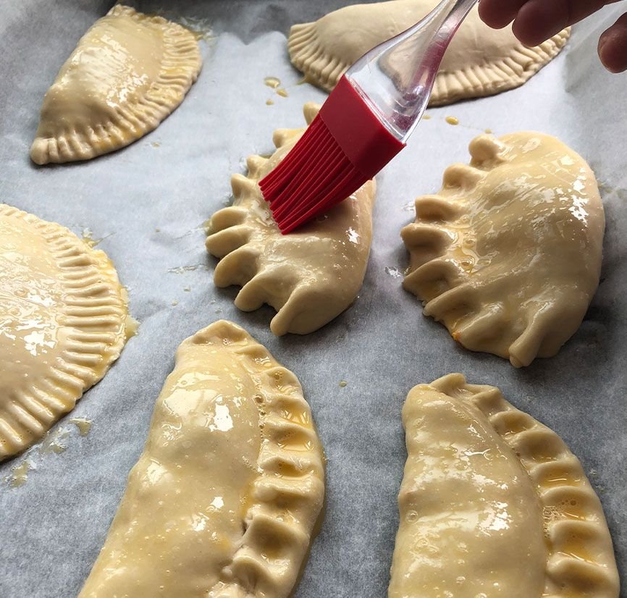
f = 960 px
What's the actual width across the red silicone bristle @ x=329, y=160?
3.2cm

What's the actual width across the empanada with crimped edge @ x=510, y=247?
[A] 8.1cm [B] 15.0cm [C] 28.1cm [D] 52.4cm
A

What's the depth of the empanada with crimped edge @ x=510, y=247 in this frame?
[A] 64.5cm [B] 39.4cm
B

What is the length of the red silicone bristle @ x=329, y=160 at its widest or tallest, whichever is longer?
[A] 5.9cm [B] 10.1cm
A

